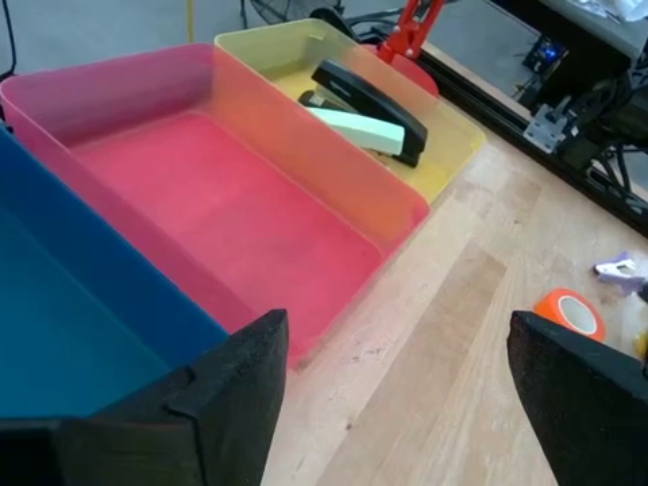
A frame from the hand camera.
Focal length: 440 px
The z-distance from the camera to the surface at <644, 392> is 62 millimeters.
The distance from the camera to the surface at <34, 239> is 295 millimeters.
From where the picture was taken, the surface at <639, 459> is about 60 millimeters away.
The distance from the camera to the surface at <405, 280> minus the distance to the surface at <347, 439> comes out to 112 millimeters.
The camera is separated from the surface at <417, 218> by 357 millimeters.
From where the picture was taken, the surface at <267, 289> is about 332 millimeters away.
